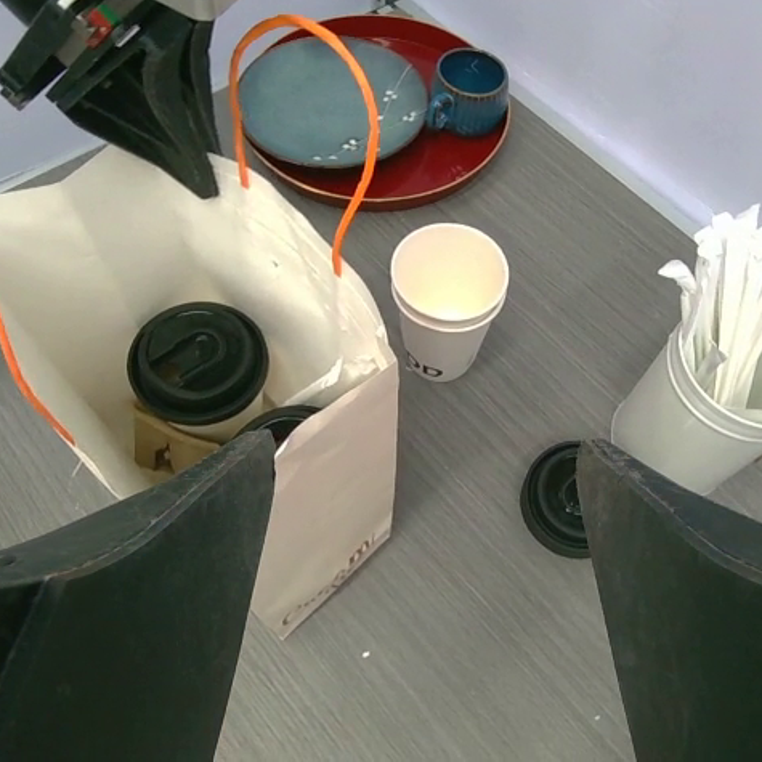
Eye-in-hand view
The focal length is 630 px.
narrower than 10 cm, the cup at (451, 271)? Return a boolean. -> true
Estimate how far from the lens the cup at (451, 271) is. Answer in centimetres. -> The cup at (451, 271) sits about 46.8 cm away.
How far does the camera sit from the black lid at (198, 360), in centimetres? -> Maybe 40.0 cm.
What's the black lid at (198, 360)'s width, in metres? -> It measures about 0.087 m.
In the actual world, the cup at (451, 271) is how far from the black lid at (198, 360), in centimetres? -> About 19.0 cm.
